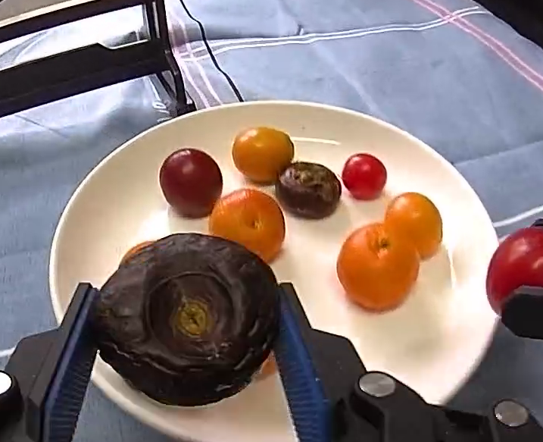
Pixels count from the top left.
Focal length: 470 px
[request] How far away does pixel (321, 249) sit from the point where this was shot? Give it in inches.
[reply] About 11.2 inches
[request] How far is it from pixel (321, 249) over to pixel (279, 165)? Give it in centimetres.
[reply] About 6.5 centimetres
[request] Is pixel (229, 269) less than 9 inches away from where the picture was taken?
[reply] Yes
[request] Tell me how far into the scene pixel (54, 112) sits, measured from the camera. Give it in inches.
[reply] About 15.7 inches
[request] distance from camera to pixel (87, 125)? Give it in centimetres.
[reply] About 38.5 centimetres
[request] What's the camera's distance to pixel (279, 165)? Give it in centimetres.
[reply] About 31.0 centimetres
